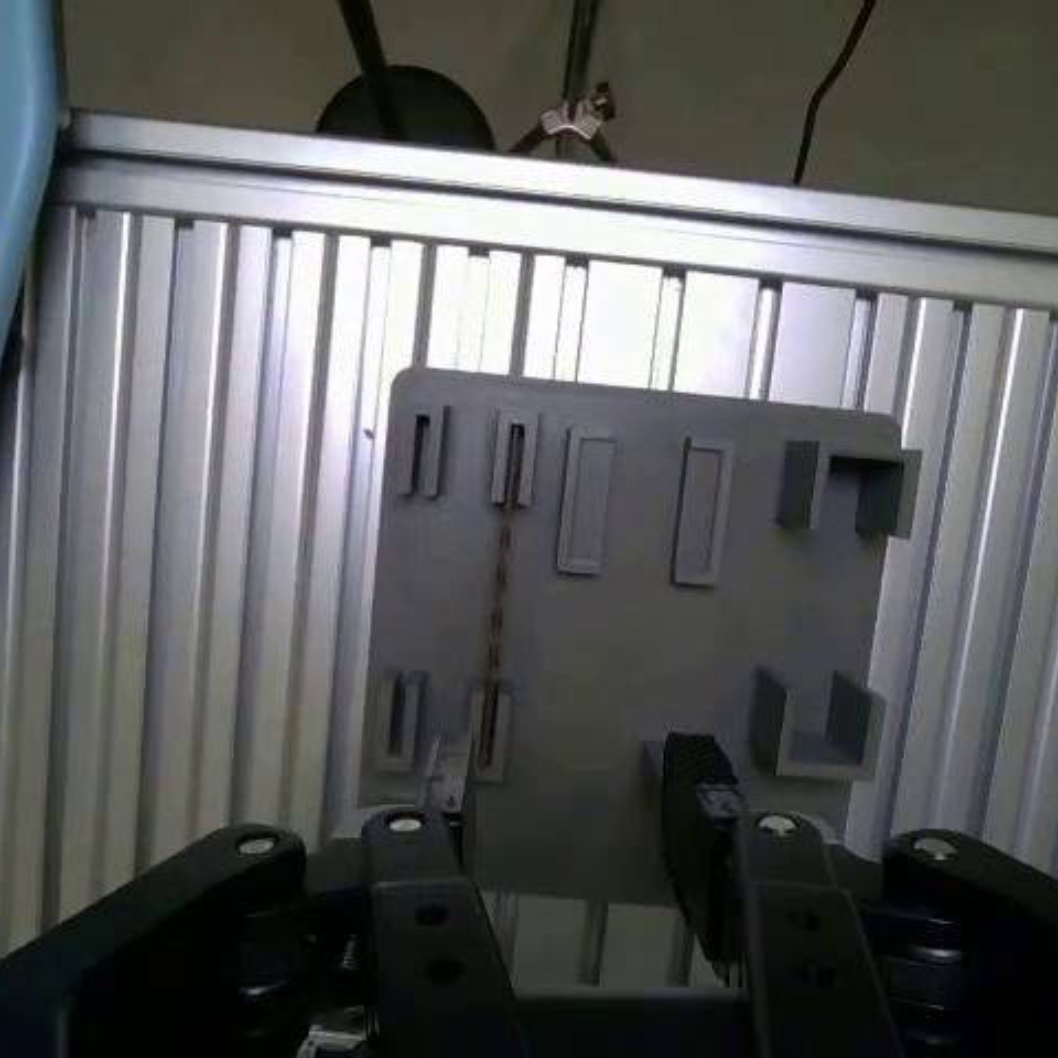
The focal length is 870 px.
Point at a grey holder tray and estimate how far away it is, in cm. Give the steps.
Pixel: (695, 563)
Edges: (610, 897), (658, 393)
Size in the image = sqrt((658 - 610)^2 + (897 - 393)^2) = 506 px
Physical size ≈ 21.4 cm
Distance = focal length * physical size / size in the image = 870 * 21.4 / 506 = 36.8 cm
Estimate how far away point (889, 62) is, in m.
1.086
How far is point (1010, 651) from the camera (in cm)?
36.4
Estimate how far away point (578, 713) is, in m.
0.361
